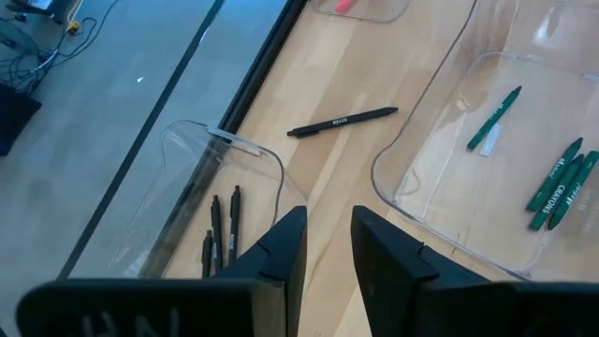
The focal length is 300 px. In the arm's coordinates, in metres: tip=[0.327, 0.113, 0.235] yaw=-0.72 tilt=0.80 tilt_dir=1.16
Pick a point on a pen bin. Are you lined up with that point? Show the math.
Pen bin: at (460, 192)
Going straight down, the gripper lands at: (380, 275)
Offset right in the image ≈ 0.094 m
Offset up in the image ≈ 0.081 m
Image right, in the arm's axes = (cos(yaw), sin(yaw)) = (cos(-0.72), sin(-0.72)) = (0.752, -0.659)
Image up, in the arm's axes = (-sin(yaw), cos(yaw)) = (0.659, 0.752)
Move = offset right × image right + offset up × image up = 0.094 × (0.752, -0.659) + 0.081 × (0.659, 0.752) = (0.124, -0.001) m
New position = tip + move = (0.327, 0.113) + (0.124, -0.001) = (0.451, 0.112) m
Distance to move = √(0.124² + (-0.001)²) = 0.124 m
Lined up (within 0.02 m)? 0.124 ≥ 0.02, so no
